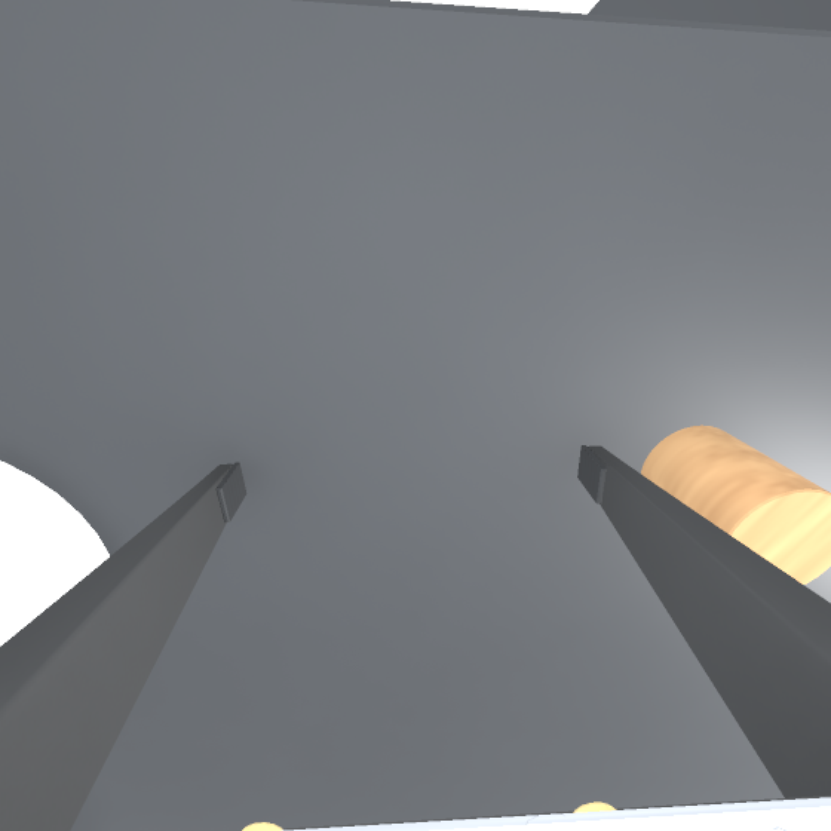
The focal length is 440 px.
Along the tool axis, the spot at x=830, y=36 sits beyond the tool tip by 0.6 cm.
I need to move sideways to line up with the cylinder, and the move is 8.6 cm to the right.
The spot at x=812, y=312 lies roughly 13.2 cm from the fingertips.
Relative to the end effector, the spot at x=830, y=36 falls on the right.
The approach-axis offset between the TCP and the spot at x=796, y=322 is 0.6 cm.
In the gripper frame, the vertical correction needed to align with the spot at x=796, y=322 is 4.6 cm up.
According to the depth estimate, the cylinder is 11.2 cm from the camera.
